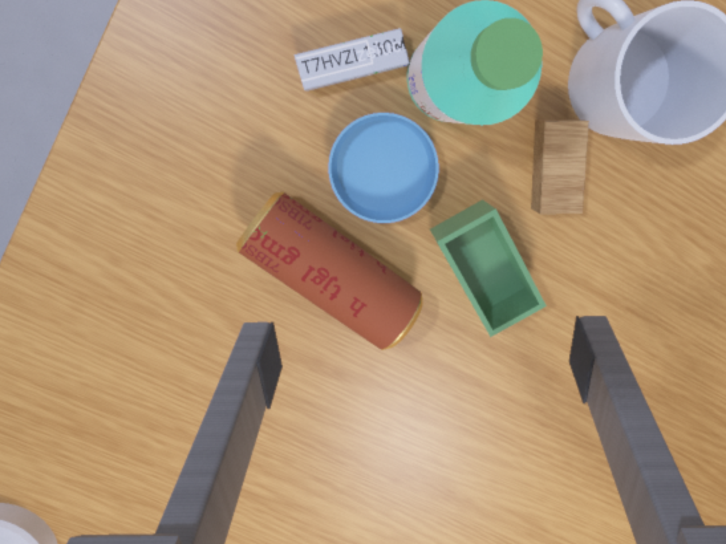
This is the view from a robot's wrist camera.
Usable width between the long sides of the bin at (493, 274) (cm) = 4.0 centimetres
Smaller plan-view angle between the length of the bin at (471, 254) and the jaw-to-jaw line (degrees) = 62 deg
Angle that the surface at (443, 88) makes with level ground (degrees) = 61 deg
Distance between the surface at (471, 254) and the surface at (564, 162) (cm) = 9.9 centimetres
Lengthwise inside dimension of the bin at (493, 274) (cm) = 7.7 centimetres
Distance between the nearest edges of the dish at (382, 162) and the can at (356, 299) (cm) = 1.7 centimetres
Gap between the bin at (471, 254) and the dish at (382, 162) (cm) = 2.1 centimetres
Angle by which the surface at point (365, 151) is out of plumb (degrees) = 90 deg
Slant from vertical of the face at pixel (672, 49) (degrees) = 2 deg
